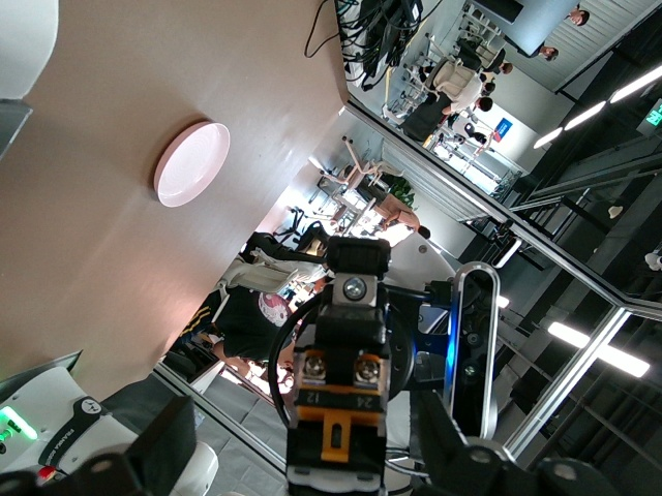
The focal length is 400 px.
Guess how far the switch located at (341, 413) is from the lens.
Roughly 150 millimeters.
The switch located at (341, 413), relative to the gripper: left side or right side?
Right.
